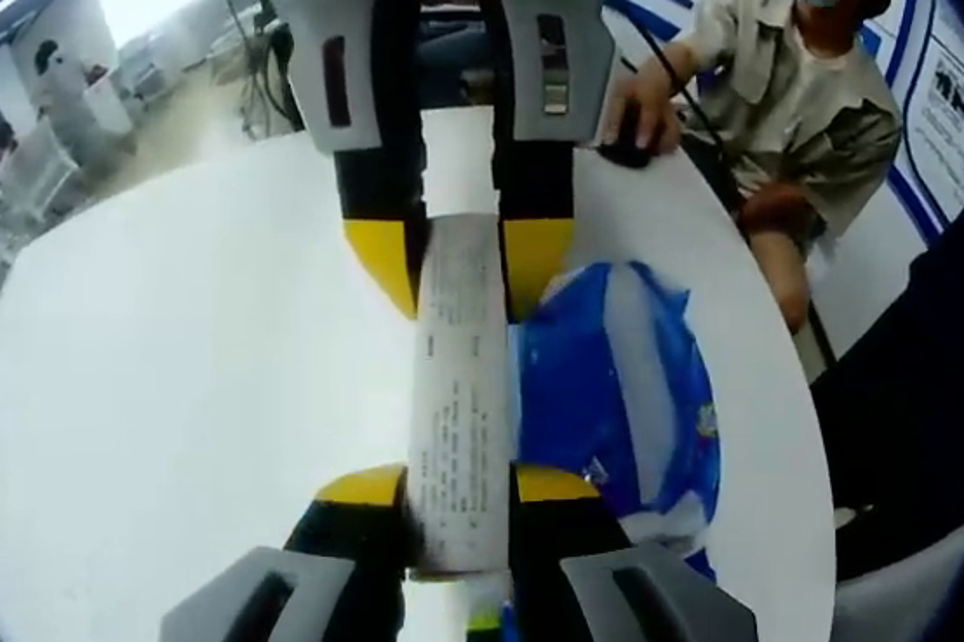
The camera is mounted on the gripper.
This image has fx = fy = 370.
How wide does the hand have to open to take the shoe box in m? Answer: 0.028 metres
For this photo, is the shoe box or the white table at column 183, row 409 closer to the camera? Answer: the shoe box
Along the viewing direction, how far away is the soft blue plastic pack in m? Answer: 0.133 metres
